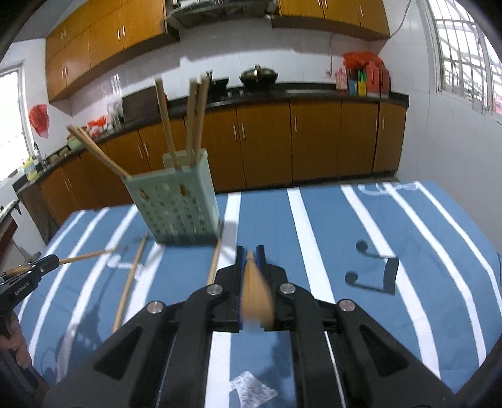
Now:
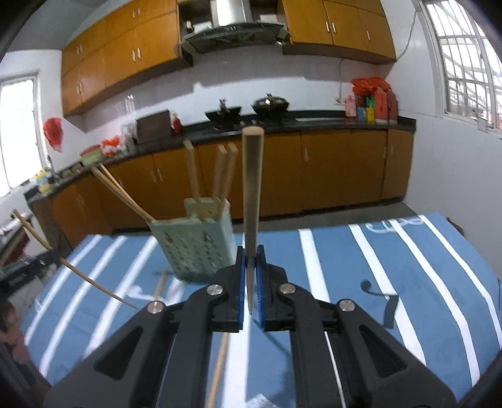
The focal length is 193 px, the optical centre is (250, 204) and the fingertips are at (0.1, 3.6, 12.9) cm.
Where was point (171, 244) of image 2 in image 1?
[148, 203]
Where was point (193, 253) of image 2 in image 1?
[171, 211]
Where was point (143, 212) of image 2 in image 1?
[118, 167]
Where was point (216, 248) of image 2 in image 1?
[195, 203]
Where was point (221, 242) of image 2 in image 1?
[199, 196]
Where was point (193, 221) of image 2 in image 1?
[168, 172]
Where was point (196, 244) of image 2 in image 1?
[174, 200]
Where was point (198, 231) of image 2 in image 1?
[174, 184]
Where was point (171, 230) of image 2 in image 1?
[146, 185]
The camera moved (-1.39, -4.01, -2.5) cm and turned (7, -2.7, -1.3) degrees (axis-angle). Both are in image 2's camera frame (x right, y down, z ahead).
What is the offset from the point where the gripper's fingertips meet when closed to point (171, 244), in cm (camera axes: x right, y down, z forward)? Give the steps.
In image 1: (148, 203)
Lens distortion: too large to triangulate
Depth: about 30.3 cm
Right of the camera: about -13.3 cm
Down from the camera: about 6.8 cm
From the fingertips = (right, down, depth) - fingertips = (-13.3, 6.8, 30.3) - (0.1, 3.6, 12.9) = (-13.4, 3.2, 17.4) cm
Between the fingers? no
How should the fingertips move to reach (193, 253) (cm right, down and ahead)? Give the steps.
In image 1: (171, 211)
Lens distortion: too large to triangulate
Depth: about 31.0 cm
Right of the camera: about -9.6 cm
Down from the camera: about 8.3 cm
From the fingertips = (right, down, depth) - fingertips = (-9.6, 8.3, 31.0) - (0.1, 3.6, 12.9) = (-9.7, 4.7, 18.1) cm
Between the fingers? no
